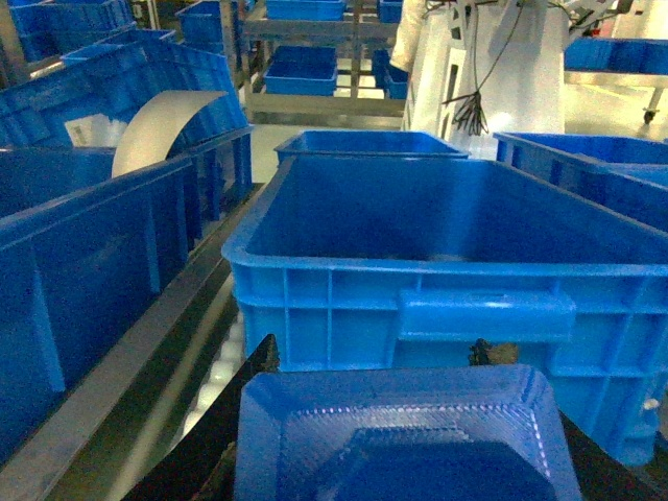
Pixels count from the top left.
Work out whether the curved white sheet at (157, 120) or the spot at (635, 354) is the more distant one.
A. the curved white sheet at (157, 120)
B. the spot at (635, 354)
A
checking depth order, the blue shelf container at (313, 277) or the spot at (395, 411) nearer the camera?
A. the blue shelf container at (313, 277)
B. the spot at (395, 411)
B
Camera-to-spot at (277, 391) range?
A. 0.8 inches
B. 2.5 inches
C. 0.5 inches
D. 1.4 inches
B
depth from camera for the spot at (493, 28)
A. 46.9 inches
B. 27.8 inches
A
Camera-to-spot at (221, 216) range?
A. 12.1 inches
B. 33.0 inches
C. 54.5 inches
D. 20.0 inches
B
